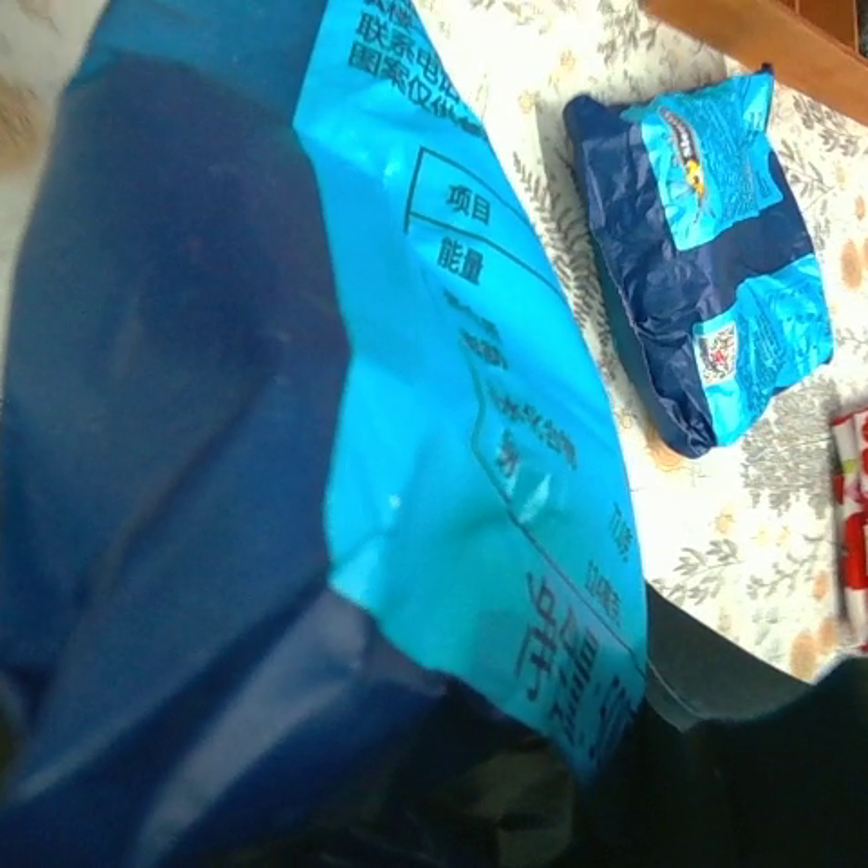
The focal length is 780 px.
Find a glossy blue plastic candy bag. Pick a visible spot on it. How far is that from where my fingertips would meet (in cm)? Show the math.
Where the fingertips would meet: at (507, 540), depth ≈ 14.9 cm
Glossy blue plastic candy bag: at (704, 245), depth ≈ 37.3 cm
Ahead = object depth − fingertip depth = 37.3 − 14.9 = 22.4 cm
Right of the fingertips ≈ 9.1 cm
Down from the fingertips ≈ -11.4 cm
Straight-line distance = √(ahead² + right² + down²) = √(22.4² + 9.1² + (-11.4)²) = 26.7 cm
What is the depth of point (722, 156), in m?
0.39
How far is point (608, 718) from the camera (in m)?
0.07
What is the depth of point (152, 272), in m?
0.06
